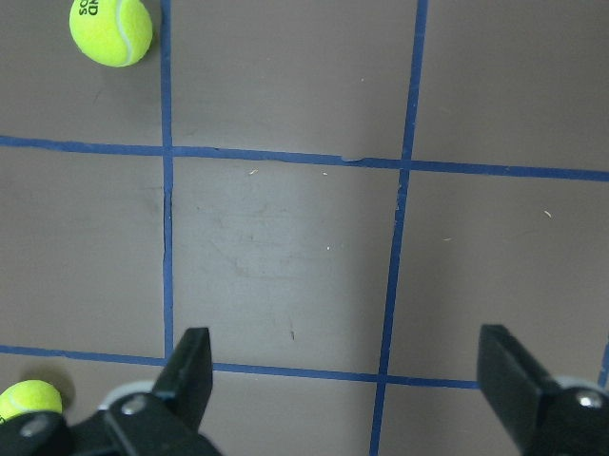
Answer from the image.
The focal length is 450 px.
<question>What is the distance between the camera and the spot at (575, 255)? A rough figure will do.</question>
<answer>0.45 m</answer>
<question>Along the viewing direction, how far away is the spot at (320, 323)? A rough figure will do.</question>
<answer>0.48 m</answer>
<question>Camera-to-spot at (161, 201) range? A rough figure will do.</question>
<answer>0.46 m</answer>
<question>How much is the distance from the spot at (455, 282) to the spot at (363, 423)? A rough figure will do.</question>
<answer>0.19 m</answer>
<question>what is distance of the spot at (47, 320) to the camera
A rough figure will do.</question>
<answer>0.49 m</answer>
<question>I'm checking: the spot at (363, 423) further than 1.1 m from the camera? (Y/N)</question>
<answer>N</answer>
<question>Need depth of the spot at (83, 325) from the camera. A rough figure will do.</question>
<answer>0.49 m</answer>
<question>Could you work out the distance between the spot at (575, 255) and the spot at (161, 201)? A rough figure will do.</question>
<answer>0.43 m</answer>
